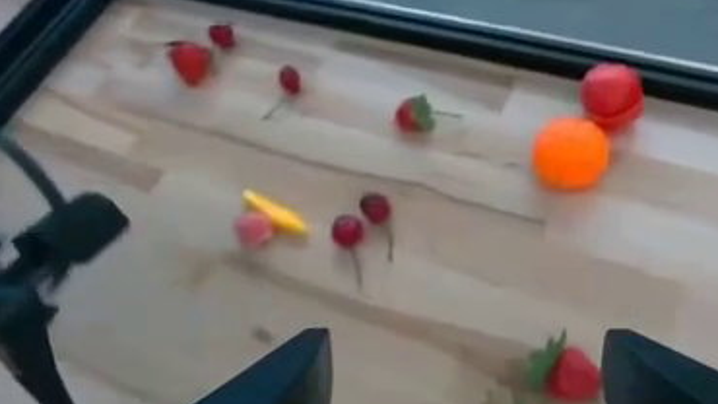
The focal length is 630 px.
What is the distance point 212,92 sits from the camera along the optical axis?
0.59m

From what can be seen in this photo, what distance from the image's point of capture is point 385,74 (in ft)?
1.79

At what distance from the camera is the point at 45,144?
2.022 ft

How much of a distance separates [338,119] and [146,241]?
18.2 cm

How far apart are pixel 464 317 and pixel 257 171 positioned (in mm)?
216

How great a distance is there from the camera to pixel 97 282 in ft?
1.68

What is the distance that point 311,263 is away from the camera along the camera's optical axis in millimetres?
464

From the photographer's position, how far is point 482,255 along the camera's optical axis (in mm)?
429

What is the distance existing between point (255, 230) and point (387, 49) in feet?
0.66

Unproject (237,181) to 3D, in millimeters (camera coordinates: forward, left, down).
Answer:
(527, 97, -16)

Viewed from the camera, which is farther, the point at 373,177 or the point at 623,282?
the point at 373,177

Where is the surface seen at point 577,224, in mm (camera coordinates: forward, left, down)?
(421, -150, 15)

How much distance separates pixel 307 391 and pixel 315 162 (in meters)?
0.43

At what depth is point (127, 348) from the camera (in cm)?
46.9

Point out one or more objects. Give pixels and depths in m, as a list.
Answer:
- orange fruit (571,154): 0.414 m

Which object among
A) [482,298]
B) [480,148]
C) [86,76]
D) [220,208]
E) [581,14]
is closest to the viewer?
[482,298]

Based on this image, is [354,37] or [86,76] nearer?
[354,37]

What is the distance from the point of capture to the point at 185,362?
1.473 feet
